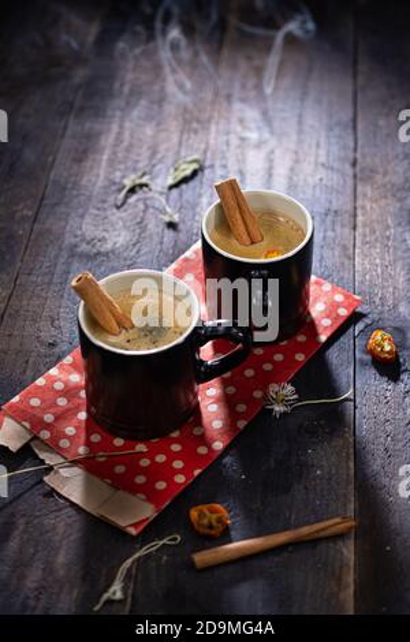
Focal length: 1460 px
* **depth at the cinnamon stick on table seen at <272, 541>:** 91.2 cm
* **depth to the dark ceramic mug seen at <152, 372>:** 92.7 cm
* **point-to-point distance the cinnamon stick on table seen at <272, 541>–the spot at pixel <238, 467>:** 6.4 cm
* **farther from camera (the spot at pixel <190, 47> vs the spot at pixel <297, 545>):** the spot at pixel <190, 47>
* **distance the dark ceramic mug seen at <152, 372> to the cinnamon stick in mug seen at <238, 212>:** 15.2 cm
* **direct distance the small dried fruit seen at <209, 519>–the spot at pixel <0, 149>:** 43.8 cm
